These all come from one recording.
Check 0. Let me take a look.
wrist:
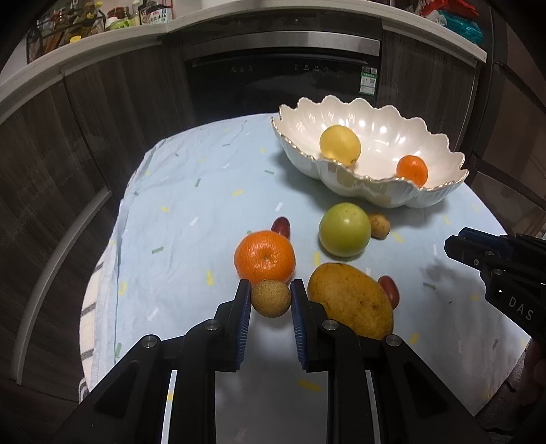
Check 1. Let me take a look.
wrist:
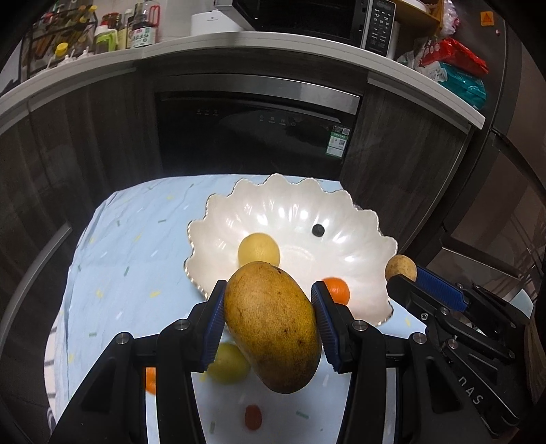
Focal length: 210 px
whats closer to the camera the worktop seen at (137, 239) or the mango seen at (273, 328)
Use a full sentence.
Between the worktop seen at (137, 239) and the mango seen at (273, 328), the one that comes first in depth is the mango.
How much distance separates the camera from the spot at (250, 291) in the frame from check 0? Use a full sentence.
The spot at (250, 291) in the frame from check 0 lies at roughly 110 millimetres from the camera.
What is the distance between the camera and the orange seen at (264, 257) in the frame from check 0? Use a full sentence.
From where the picture was taken, the orange seen at (264, 257) in the frame from check 0 is about 147 millimetres away.
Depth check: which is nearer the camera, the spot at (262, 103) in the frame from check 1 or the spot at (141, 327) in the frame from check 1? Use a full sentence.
Weighing the spot at (262, 103) in the frame from check 1 against the spot at (141, 327) in the frame from check 1 for camera distance, the nearer is the spot at (141, 327) in the frame from check 1.
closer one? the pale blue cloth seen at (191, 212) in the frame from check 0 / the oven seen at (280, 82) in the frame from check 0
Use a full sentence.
Between the oven seen at (280, 82) in the frame from check 0 and the pale blue cloth seen at (191, 212) in the frame from check 0, the nearer to the camera turns out to be the pale blue cloth.
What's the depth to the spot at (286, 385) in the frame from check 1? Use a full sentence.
The scene depth at the spot at (286, 385) in the frame from check 1 is 83 millimetres.
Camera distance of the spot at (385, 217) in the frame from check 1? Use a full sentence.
The distance between the camera and the spot at (385, 217) in the frame from check 1 comes out to 574 millimetres.
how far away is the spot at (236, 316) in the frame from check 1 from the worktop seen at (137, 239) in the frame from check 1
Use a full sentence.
The estimated distance from the spot at (236, 316) in the frame from check 1 to the worktop seen at (137, 239) in the frame from check 1 is 285 millimetres.
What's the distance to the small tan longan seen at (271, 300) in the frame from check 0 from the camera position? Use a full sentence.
Judging by eye, the small tan longan seen at (271, 300) in the frame from check 0 is 104 millimetres from the camera.
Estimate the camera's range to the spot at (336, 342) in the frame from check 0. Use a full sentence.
The camera is separated from the spot at (336, 342) in the frame from check 0 by 65 millimetres.
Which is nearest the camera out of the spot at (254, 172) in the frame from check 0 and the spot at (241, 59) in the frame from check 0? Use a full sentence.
Out of the spot at (254, 172) in the frame from check 0 and the spot at (241, 59) in the frame from check 0, closest to the camera is the spot at (254, 172) in the frame from check 0.
